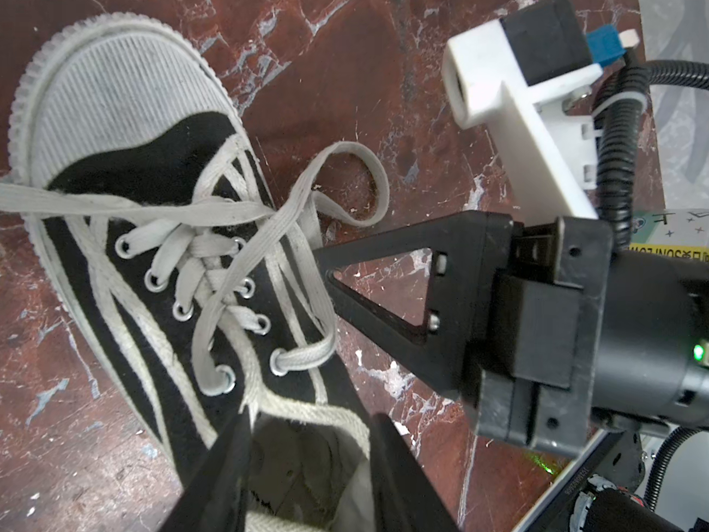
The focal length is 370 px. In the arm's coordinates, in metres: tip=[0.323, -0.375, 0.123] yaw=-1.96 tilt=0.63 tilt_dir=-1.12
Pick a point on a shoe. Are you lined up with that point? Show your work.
Shoe: pixel (182, 271)
Where the gripper would land if it went straight down: (252, 375)
Offset right in the image ~ -0.022 m
Offset up in the image ~ 0.034 m
Image right, in the arm's axes = (cos(yaw), sin(yaw)) = (cos(-1.96), sin(-1.96)) = (-0.379, -0.925)
Image up, in the arm's axes = (-sin(yaw), cos(yaw)) = (0.925, -0.379)
Move = offset right * image right + offset up * image up = -0.022 * (-0.379, -0.925) + 0.034 * (0.925, -0.379) = (0.040, 0.007) m
Target = tip + move = (0.323, -0.375) + (0.040, 0.007) = (0.363, -0.368) m
Distance to move = sqrt(0.040**2 + 0.007**2) = 0.041 m
Lined up (within 0.02 m)? 0.041 >= 0.02, so no
